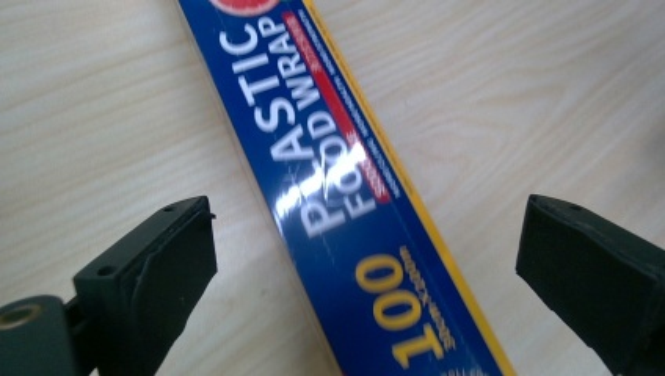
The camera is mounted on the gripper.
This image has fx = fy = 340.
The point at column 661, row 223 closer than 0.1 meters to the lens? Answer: no
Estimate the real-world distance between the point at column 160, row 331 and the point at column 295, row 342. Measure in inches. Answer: ~3.6 inches
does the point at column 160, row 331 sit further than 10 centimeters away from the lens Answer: no
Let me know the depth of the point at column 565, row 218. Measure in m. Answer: ~0.078 meters
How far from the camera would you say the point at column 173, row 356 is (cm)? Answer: ~13.9 centimeters
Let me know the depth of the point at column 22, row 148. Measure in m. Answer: ~0.152 meters
